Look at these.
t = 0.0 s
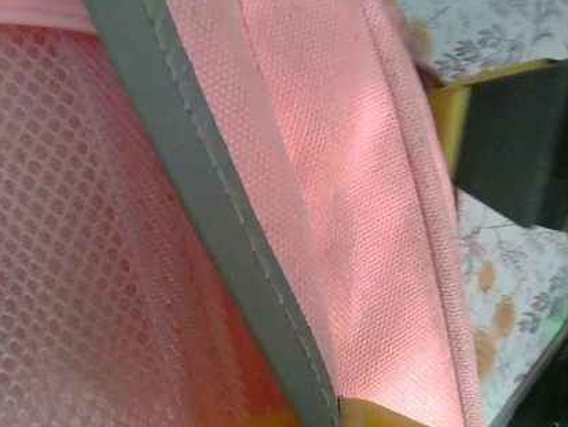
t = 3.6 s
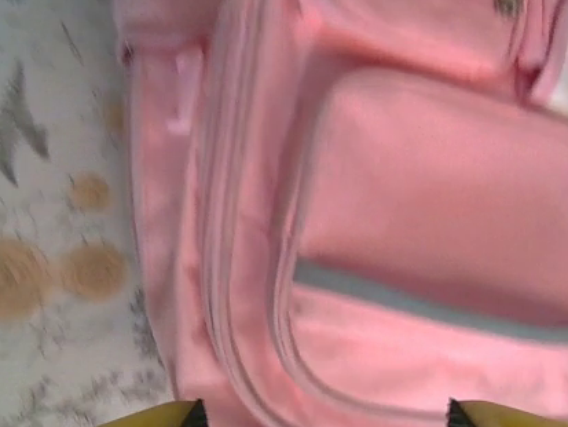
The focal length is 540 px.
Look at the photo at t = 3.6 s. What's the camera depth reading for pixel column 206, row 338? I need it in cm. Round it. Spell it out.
Twenty-three centimetres
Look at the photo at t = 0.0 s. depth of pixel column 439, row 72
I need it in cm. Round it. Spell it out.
Thirty-four centimetres
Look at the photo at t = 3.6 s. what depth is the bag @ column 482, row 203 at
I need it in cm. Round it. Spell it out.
Twenty-four centimetres
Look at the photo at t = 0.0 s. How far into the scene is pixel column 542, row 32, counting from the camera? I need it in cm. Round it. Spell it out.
Forty-one centimetres
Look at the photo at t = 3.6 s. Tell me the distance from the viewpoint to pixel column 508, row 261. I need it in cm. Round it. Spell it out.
Twenty-four centimetres
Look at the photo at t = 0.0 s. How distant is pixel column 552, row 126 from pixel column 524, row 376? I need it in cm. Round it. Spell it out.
Twenty-eight centimetres
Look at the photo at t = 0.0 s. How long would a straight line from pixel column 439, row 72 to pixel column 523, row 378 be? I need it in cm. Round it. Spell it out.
Twenty-four centimetres
